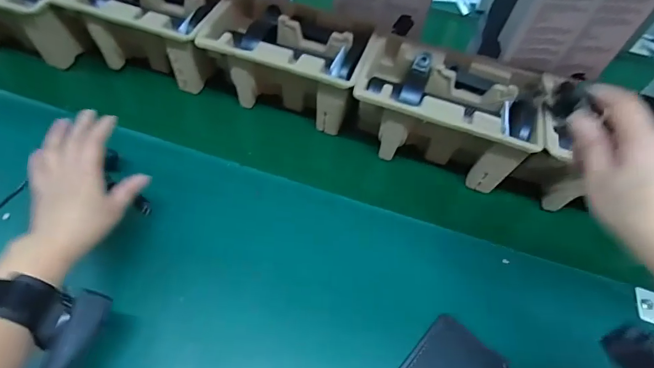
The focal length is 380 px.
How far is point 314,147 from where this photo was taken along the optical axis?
24.32 inches

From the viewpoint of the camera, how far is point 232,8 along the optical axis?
1.780 feet

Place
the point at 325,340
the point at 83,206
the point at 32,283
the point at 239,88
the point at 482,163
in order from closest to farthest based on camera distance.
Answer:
the point at 32,283
the point at 83,206
the point at 325,340
the point at 482,163
the point at 239,88

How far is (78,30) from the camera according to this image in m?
0.571

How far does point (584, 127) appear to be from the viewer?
30.0 cm

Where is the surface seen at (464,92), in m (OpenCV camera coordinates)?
(0.184, -0.122, 0.529)

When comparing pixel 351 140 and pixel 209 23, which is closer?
pixel 209 23

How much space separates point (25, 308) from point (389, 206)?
0.474m

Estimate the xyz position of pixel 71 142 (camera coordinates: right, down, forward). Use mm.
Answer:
(-261, -42, 371)

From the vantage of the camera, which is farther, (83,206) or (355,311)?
(355,311)

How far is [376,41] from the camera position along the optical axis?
0.527 metres

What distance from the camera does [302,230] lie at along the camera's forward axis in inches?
18.25

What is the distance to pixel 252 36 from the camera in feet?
1.745

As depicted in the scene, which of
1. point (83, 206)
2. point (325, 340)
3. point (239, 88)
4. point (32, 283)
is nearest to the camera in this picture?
point (32, 283)

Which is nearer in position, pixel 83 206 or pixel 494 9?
pixel 83 206

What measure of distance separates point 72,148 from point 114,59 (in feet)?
0.914

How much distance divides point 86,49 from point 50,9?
0.080 metres

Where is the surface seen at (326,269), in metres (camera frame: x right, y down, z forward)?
(-0.002, 0.100, 0.440)

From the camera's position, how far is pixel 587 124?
29.9cm

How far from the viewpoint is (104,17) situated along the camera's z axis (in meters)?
0.505

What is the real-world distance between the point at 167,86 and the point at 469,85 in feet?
1.513

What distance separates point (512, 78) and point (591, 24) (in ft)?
0.328

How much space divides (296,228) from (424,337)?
18.6 cm
